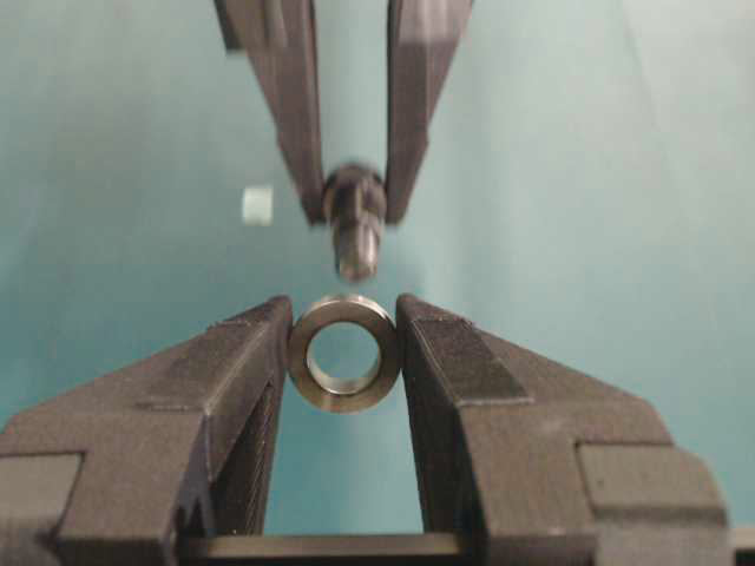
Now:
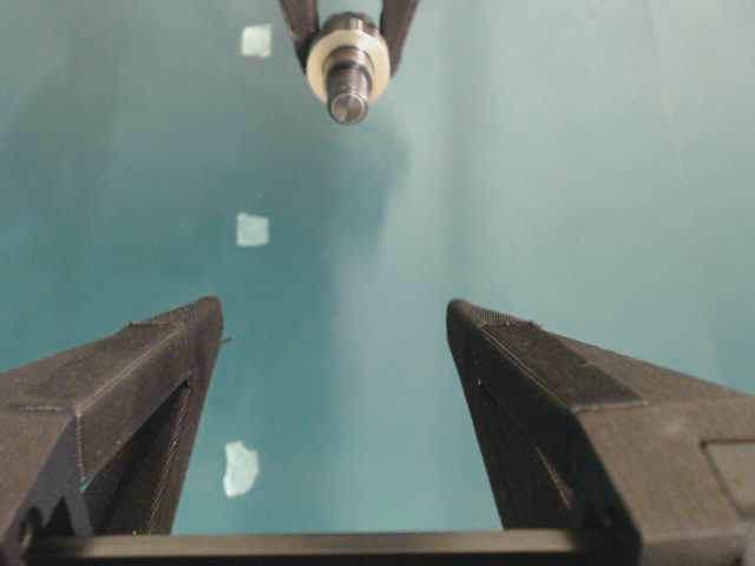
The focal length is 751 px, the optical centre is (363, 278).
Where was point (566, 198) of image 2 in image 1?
[600, 364]
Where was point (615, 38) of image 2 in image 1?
[637, 185]
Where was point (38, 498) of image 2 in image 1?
on the gripper
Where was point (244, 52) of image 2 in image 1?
[246, 215]
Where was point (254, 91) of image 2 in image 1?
[254, 257]
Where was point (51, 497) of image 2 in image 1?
on the gripper
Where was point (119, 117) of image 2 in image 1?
[107, 291]
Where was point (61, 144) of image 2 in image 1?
[43, 324]
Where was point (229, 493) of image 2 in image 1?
out of view
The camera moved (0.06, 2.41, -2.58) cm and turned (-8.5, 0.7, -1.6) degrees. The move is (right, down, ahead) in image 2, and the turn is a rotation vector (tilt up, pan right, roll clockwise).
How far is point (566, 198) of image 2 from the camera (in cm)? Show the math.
Same point in image 1: (600, 364)
Lens distortion: small
Without the rotation = (600, 364) rotated by (8.5, -0.7, 1.6) degrees = (588, 258)
Disparity in y = 258 − 198 = 60 px
Pixels from centre = 258 − 278 = -20 px
Depth = (focal length × move down − pixels from centre × move ahead) ÷ disparity = (751 × 2.41 − (-20) × (-2.58)) ÷ 60 = (1809.91 − 51.6) ÷ 60 = 1758.31 ÷ 60 = 29.3 cm
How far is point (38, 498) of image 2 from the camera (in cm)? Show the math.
Same point in image 1: it moves with the camera, so can't triangulate
Estimated depth ≈ 7.0 cm
